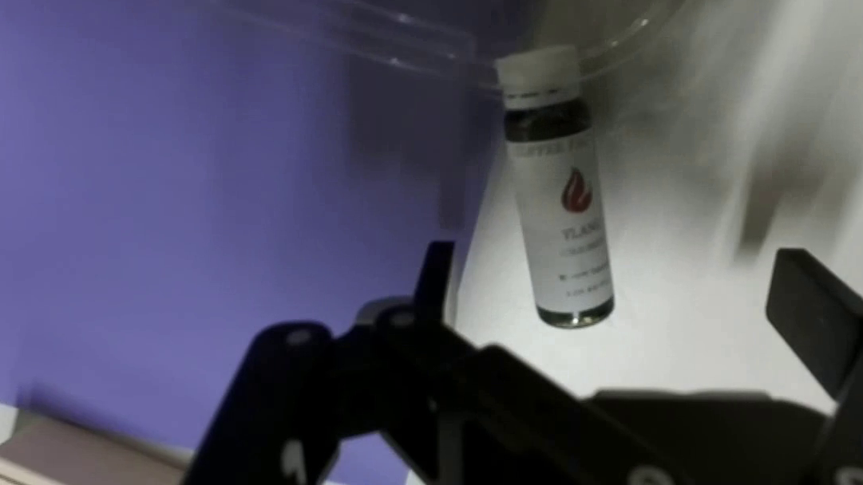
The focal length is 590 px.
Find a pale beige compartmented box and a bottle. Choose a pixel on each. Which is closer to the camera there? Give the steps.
Pale beige compartmented box: pixel (54, 454), depth ≈ 19.8 cm
Bottle: pixel (548, 123), depth ≈ 15.3 cm
Compare the depths: 15.3 < 19.8
Closer to the camera: bottle
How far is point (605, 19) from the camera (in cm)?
16.3
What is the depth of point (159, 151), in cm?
17.8
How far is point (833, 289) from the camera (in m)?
0.13
